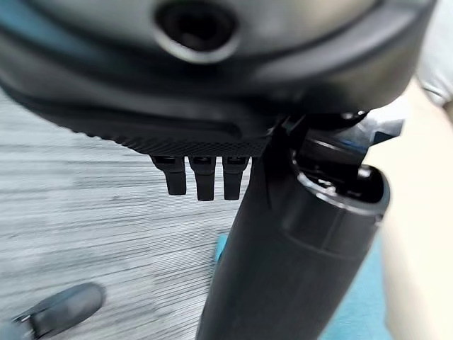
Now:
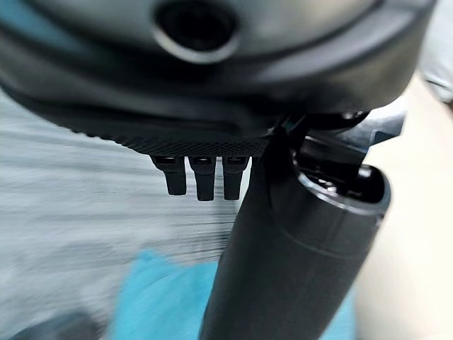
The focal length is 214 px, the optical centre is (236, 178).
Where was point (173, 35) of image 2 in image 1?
on the gripper
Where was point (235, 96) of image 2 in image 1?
on the gripper
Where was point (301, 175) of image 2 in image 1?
on the gripper
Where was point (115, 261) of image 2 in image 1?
[198, 242]
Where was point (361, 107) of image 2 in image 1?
on the gripper
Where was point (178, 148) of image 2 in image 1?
on the gripper
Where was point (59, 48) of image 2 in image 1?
on the gripper
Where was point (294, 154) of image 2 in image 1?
on the gripper
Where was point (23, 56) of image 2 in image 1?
on the gripper
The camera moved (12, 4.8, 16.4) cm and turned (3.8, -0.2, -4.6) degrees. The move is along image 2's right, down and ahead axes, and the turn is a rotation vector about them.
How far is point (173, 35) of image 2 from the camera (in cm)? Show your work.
Same point in image 1: it moves with the camera, so can't triangulate
Estimated depth: about 4.4 cm
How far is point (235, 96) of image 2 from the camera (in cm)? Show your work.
Same point in image 1: it moves with the camera, so can't triangulate
Estimated depth: about 5.2 cm
